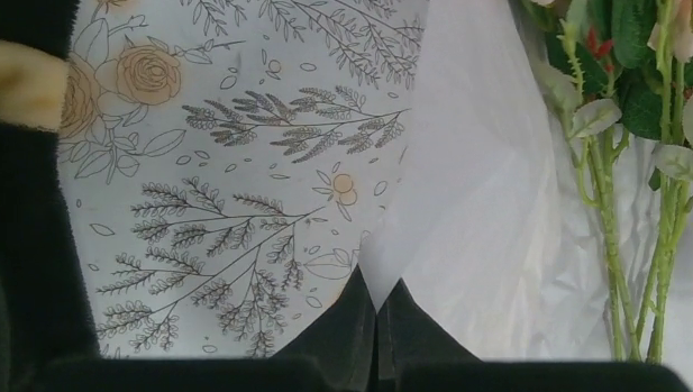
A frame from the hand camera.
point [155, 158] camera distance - 23.1 centimeters
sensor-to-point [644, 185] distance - 31.5 centimeters
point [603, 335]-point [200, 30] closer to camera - point [200, 30]
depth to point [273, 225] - 25.0 centimeters
